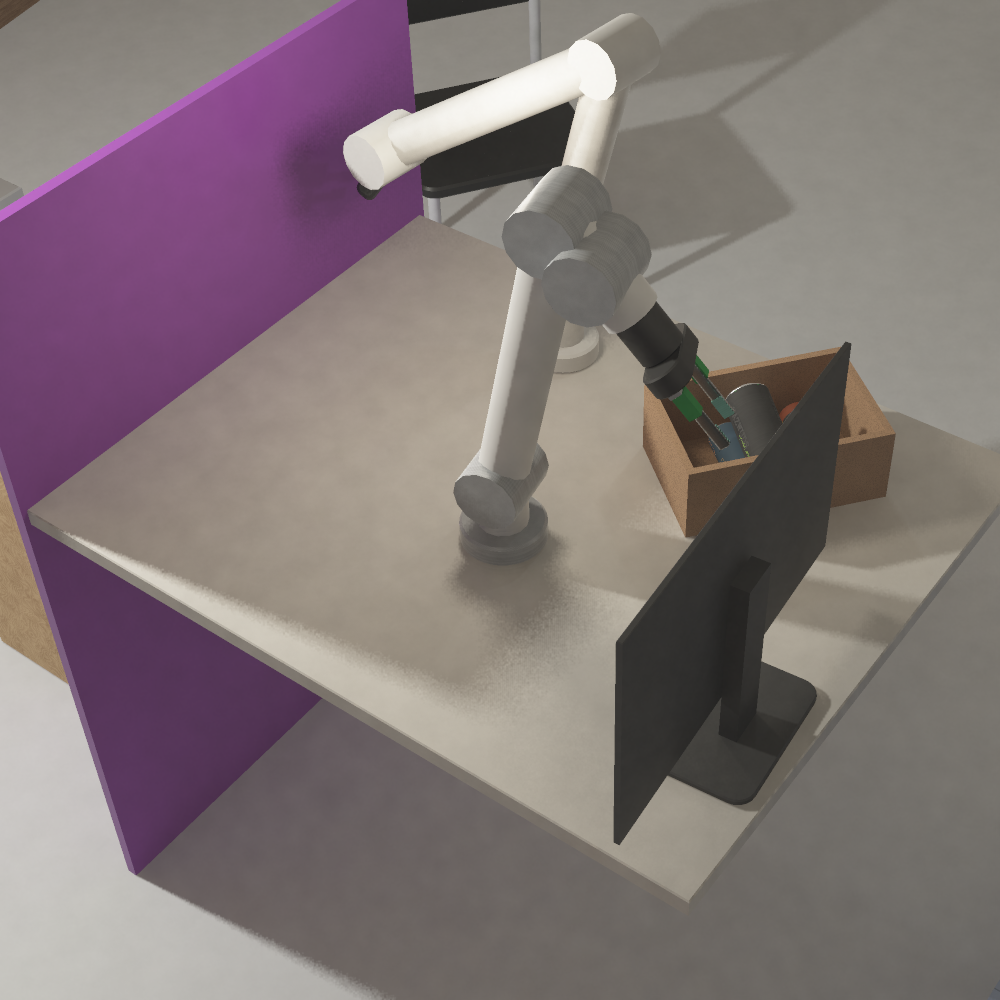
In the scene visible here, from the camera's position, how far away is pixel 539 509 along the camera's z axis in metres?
2.434

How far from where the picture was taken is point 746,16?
535.0cm

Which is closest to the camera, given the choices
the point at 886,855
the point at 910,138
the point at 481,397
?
the point at 481,397

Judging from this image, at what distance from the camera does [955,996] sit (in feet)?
9.544

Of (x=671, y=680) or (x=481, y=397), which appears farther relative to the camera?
(x=481, y=397)

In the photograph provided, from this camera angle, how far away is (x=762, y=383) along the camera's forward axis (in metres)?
2.531

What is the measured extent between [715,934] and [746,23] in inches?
126.79

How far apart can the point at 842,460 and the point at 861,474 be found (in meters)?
0.047

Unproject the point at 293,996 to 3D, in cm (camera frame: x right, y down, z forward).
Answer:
(-35.2, 84.6, 295.6)

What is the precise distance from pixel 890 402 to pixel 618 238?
7.077 ft

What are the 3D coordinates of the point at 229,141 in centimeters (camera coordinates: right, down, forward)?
(-39.9, -52.9, 255.8)

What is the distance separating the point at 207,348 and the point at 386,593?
0.578 m

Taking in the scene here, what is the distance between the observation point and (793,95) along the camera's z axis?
197.04 inches

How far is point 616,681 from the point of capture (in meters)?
1.778

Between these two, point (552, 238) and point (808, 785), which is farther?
point (808, 785)

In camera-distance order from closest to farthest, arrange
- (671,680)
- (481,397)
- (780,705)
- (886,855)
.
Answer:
(671,680), (780,705), (481,397), (886,855)

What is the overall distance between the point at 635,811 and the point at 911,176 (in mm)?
3121

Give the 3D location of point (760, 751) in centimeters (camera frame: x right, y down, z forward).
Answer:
(32.2, 31.1, 214.3)

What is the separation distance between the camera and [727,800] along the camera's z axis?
209.5 cm

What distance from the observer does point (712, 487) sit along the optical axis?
2.377 meters

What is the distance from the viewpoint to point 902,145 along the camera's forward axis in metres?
4.793

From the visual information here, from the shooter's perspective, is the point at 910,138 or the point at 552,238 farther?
the point at 910,138

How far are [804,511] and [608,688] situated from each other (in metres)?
0.342
